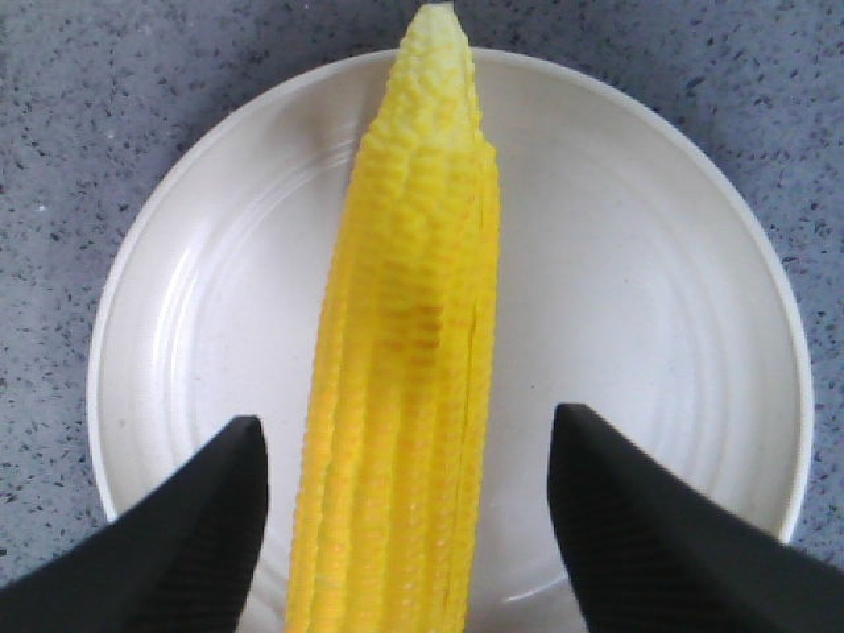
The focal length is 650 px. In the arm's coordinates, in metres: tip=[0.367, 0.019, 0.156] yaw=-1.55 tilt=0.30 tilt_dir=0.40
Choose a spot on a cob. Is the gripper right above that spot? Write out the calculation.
Cob: pixel (402, 365)
Where the gripper would land: (417, 414)
Offset right in the picture ~ -0.003 m
Offset up in the picture ~ 0.010 m
Picture right, in the arm's axes = (cos(yaw), sin(yaw)) = (cos(-1.55), sin(-1.55)) = (0.021, -1.000)
Picture up, in the arm's axes = (-sin(yaw), cos(yaw)) = (1.000, 0.021)
Move = offset right * picture right + offset up * picture up = -0.003 * (0.021, -1.000) + 0.010 * (1.000, 0.021) = (0.010, 0.003) m
Target = tip + move = (0.367, 0.019) + (0.010, 0.003) = (0.377, 0.022) m
Distance to move = sqrt(0.010**2 + 0.003**2) = 0.010 m
Lined up (within 0.02 m)? 0.010 < 0.02, so yes
